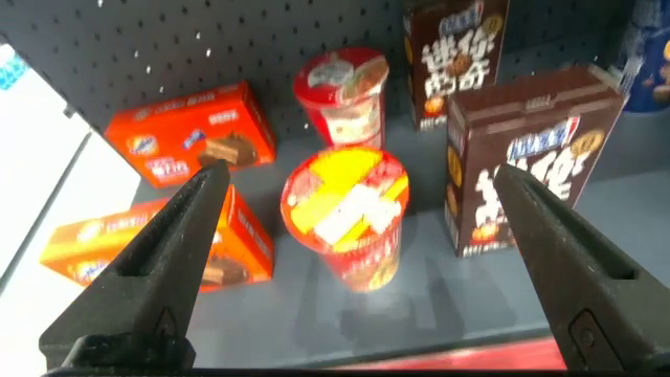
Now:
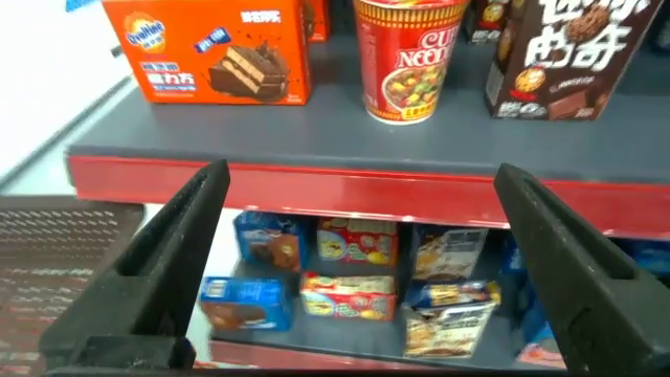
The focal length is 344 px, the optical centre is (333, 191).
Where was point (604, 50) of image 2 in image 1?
hidden
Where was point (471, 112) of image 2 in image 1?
[435, 251]
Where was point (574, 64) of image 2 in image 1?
hidden
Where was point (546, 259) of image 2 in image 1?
on the gripper
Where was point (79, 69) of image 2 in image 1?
[40, 134]
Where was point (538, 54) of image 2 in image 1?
[488, 217]
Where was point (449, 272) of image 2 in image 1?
hidden
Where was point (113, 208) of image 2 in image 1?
out of view
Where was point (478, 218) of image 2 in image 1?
out of view
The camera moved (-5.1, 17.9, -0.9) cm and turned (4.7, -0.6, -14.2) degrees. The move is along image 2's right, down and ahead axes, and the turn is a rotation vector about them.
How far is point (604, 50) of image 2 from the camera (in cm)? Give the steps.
Same point in image 1: hidden, so can't triangulate
Depth: about 26.2 cm
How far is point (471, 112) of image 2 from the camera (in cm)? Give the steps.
Same point in image 1: (435, 251)
Lens distortion: small
Without the rotation = (435, 251) rotated by (-4.7, 0.6, 14.2) degrees = (419, 305)
Parallax in y = 305 - 112 = 193 px
Pixels from centre = 305 - 191 = 114 px
Depth = (focal length * move down - pixels from centre * move ahead) / parallax = (344 * 17.9 - 114 * (-0.9)) / 193 = (6157.6 - (-102.6)) / 193 = 6260.2 / 193 = 32.4 cm
